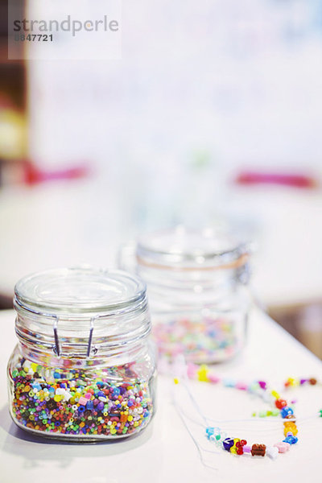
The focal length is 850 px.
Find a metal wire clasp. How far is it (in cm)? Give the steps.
Pixel: (57, 339)
Edges: (54, 337), (92, 338)
Size in pixels = √((92 - 54)² + (338 - 337)²) = 38 px
Real size ≈ 2.7 cm
Distance = focal length · real size / size in pixels = 850 · 2.7 / 38 = 60.4 cm
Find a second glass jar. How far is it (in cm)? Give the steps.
Pixel: (194, 291)
Edges: (170, 230), (221, 361)
Size in pixels = √((221 - 170)² + (361 - 230)²) = 141 px
Real size ≈ 13.1 cm
Distance = focal length · real size / size in pixels = 850 · 13.1 / 141 = 79.0 cm
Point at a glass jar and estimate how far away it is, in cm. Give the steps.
Pixel: (82, 355)
Edges: (77, 268), (85, 440)
Size in pixels = √((85 - 77)² + (440 - 268)²) = 172 px
Real size ≈ 12.7 cm
Distance = focal length · real size / size in pixels = 850 · 12.7 / 172 = 62.8 cm
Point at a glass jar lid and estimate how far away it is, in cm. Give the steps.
Pixel: (81, 312)
Edges: (17, 312), (147, 312)
Size in pixels = 147 - 17 = 130 px
Real size ≈ 9.7 cm
Distance = focal length · real size / size in pixels = 850 · 9.7 / 130 = 63.4 cm
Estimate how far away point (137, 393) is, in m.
0.63
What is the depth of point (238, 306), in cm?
81.0
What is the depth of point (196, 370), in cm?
75.4
